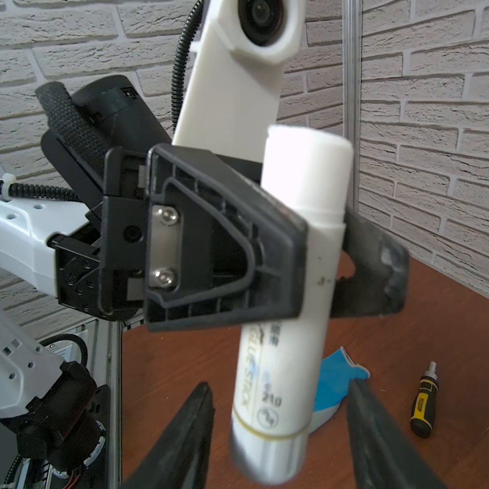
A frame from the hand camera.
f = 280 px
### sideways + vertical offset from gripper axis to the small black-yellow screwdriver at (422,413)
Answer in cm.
It's 19.9 centimetres right and 28.2 centimetres down in the gripper's frame.

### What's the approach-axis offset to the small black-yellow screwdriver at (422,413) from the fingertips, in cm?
17.1 centimetres along the approach axis.

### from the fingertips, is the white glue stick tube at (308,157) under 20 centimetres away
Yes.

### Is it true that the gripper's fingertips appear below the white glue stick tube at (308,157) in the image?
Yes.

